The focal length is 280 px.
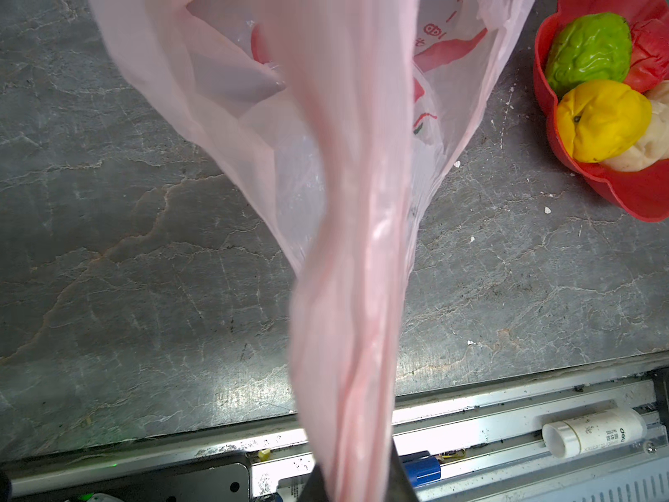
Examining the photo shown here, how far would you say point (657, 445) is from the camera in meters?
0.27

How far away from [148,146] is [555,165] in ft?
1.30

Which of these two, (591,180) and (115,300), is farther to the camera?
(591,180)

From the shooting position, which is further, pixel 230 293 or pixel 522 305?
pixel 522 305

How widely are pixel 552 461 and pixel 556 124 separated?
29.4 cm

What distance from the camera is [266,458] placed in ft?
0.75

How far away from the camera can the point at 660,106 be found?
0.24 m

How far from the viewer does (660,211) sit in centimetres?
24.3

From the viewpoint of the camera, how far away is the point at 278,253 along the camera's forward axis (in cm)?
23.9

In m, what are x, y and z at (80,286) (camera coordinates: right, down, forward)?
(-0.181, 0.023, 0.220)

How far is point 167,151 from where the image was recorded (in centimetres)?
23.5

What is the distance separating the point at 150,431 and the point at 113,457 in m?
0.02

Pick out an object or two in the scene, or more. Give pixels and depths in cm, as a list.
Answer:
- red ball [652,57]: 24.4 cm
- green ball [589,53]: 23.4 cm

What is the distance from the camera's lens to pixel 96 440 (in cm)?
21.3

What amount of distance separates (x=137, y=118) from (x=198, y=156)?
53 mm

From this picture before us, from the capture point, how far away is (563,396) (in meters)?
0.27

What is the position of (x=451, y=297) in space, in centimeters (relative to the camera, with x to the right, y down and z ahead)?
(11.1, 4.0, 25.7)

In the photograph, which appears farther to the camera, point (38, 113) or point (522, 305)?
point (522, 305)
